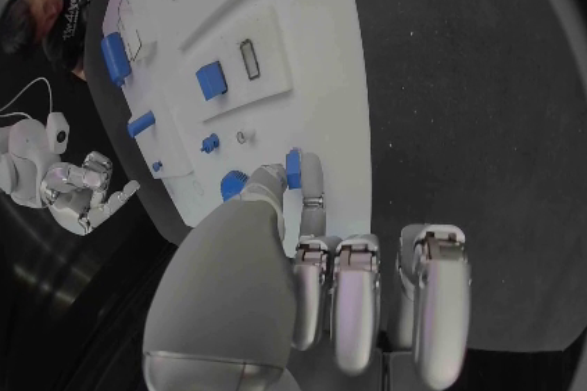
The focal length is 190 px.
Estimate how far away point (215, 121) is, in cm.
18.5
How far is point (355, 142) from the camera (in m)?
0.13
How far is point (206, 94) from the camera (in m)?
0.14
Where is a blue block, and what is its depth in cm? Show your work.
Location: (210, 78)
Edges: (206, 65), (218, 95)
Span in pixels = √((218 - 206)² + (95 - 65)²) = 32 px
True span ≈ 2.3 cm
Depth = focal length × true span / span in pixels = 190 × 2.3 / 32 = 13.7 cm
